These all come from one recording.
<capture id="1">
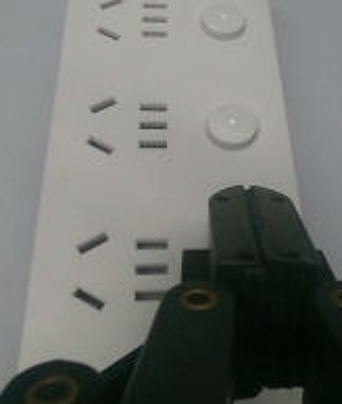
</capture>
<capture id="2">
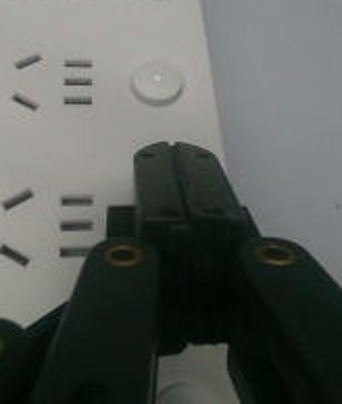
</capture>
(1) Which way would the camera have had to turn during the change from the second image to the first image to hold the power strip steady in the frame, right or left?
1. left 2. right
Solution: 2. right
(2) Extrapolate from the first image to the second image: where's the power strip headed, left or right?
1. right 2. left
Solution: 2. left
